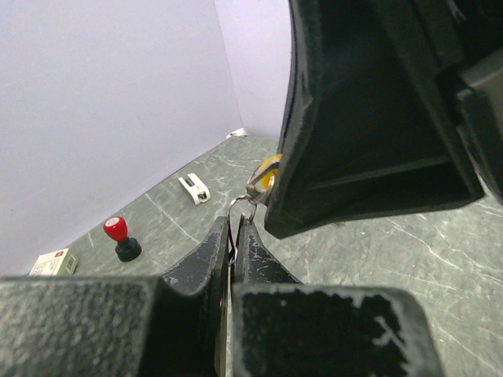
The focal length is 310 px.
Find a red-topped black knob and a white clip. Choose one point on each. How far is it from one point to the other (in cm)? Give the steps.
Red-topped black knob: pixel (128, 249), depth ≈ 52.8 cm
White clip: pixel (192, 186), depth ≈ 65.3 cm
Difference in the image plane ≈ 14.1 cm
Depth difference = 65.3 - 52.8 = 12.5 cm
Total distance = √(difference in the image plane² + depth difference²) = √(14.1² + 12.5²) = 18.8 cm
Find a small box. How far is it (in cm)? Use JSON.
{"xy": [56, 263], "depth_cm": 50.7}
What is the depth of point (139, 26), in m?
0.65
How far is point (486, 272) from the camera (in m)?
0.37
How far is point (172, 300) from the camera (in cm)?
4.1
